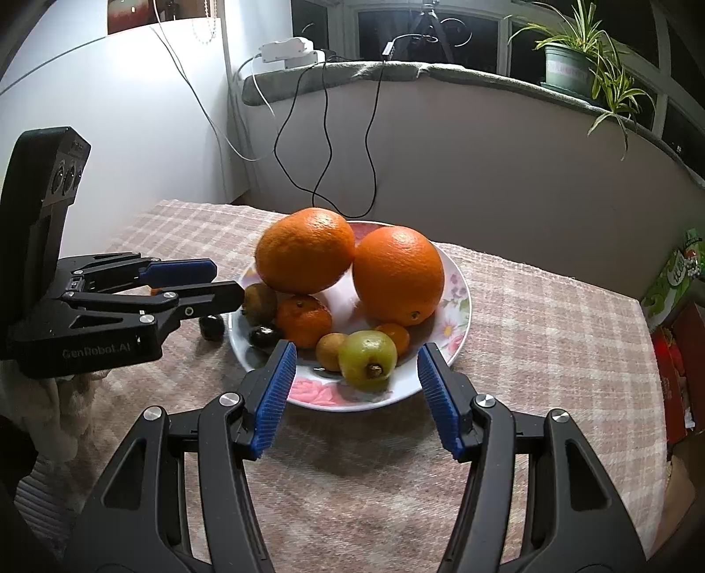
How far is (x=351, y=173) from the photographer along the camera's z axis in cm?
56.0

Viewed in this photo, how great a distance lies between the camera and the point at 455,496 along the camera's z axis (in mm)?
113

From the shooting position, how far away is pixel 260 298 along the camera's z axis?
0.172 metres

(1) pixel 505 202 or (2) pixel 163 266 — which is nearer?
(2) pixel 163 266

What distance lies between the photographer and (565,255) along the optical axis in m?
0.482

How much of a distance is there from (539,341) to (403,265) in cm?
14.1

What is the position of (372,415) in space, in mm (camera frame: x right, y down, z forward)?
(11, 88, 159)

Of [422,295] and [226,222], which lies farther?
[226,222]

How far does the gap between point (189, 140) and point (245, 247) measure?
0.404m

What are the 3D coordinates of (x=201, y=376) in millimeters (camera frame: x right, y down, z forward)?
(-121, 77, 178)

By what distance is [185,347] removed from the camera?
197 mm

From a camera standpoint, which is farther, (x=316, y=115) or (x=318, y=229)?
(x=316, y=115)

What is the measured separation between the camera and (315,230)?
0.171 m

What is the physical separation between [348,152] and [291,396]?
0.509 meters

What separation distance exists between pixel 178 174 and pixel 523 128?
701 millimetres

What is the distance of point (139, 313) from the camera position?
0.097 metres

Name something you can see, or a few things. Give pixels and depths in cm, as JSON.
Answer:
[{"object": "small tangerine", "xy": [304, 320], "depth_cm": 17.1}, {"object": "flowered white plate", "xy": [458, 282], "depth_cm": 19.6}, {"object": "green fruit", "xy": [368, 355], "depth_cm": 13.8}, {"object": "dark plum", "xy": [212, 327], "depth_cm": 19.3}]

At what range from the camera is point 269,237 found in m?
0.176
